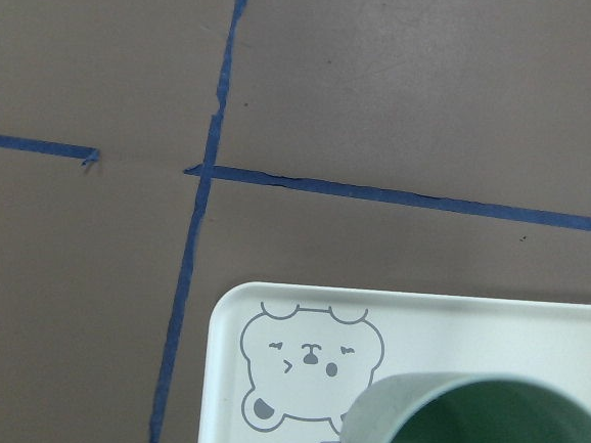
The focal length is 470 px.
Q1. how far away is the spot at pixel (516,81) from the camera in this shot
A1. 14.2in.

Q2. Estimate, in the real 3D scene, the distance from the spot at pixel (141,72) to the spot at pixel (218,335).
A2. 8.6in.

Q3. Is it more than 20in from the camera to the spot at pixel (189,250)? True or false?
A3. False.

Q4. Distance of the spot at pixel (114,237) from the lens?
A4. 14.3in.

